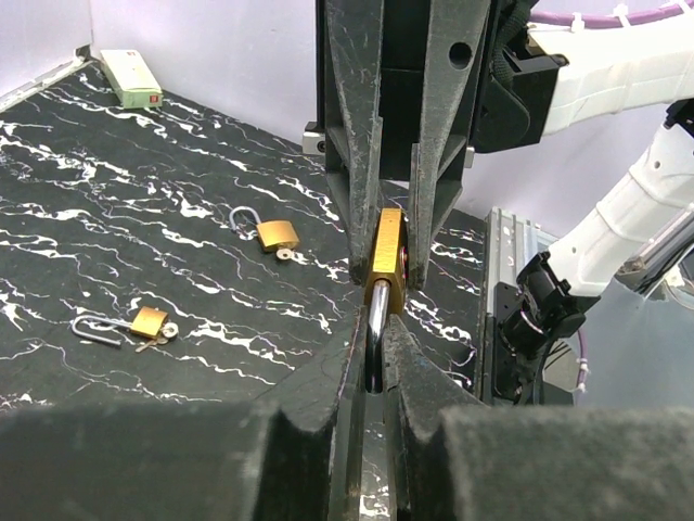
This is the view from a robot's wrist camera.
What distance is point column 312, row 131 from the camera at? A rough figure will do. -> 22 cm.
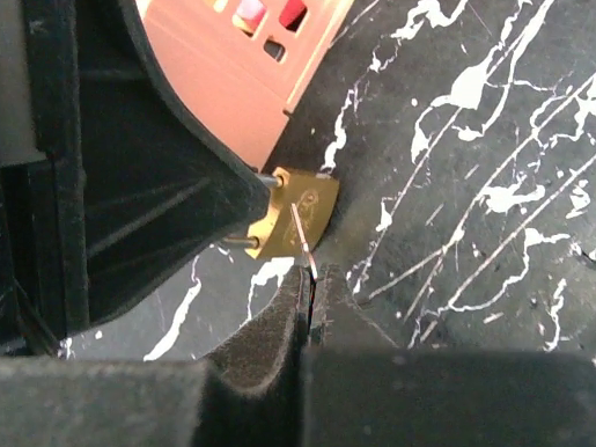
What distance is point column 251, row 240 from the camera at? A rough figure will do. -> 20 cm.
